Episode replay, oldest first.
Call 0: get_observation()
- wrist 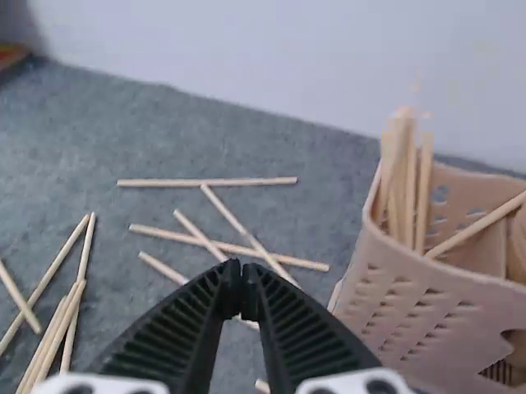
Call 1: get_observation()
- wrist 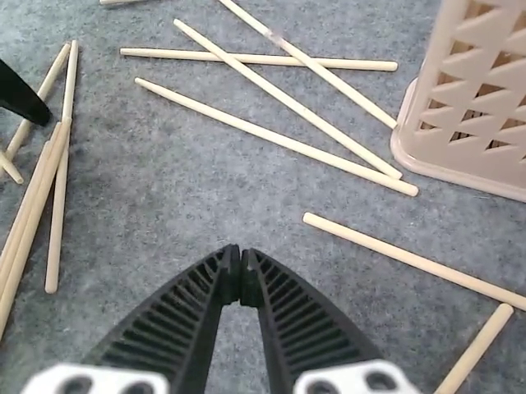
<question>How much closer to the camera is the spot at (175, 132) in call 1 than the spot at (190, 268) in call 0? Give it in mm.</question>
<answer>102</answer>
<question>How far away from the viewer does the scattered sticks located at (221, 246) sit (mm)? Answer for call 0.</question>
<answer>351</answer>
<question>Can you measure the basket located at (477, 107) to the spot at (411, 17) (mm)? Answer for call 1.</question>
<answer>138</answer>
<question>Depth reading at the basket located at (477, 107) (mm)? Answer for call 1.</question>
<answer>152</answer>
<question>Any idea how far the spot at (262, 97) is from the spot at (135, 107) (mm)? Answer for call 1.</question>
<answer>86</answer>
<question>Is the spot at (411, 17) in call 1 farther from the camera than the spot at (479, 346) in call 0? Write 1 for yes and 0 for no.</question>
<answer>1</answer>
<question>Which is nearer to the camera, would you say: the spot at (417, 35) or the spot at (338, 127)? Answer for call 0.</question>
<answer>spot at (417, 35)</answer>
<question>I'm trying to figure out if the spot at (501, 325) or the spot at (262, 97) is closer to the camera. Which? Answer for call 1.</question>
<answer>spot at (501, 325)</answer>
